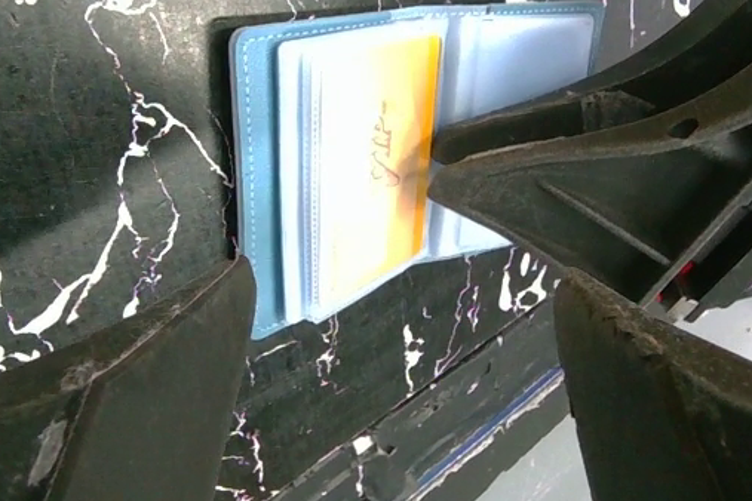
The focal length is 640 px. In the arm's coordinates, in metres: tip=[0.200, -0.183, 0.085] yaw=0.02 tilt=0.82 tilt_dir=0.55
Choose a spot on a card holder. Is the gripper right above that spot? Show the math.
Card holder: at (439, 64)
Where the gripper would land: (255, 174)
Offset right in the picture ≈ 0.071 m
Offset up in the picture ≈ 0.020 m
Picture right, in the arm's axes = (cos(yaw), sin(yaw)) = (cos(0.02), sin(0.02)) = (1.000, 0.020)
Picture up, in the arm's axes = (-sin(yaw), cos(yaw)) = (-0.020, 1.000)
Move = offset right × picture right + offset up × picture up = 0.071 × (1.000, 0.020) + 0.020 × (-0.020, 1.000) = (0.071, 0.021) m
Goal = tip + move = (0.200, -0.183) + (0.071, 0.021) = (0.271, -0.162) m
Distance to move = √(0.071² + 0.021²) = 0.074 m
Lined up (within 0.02 m)? 0.074 ≥ 0.02, so no
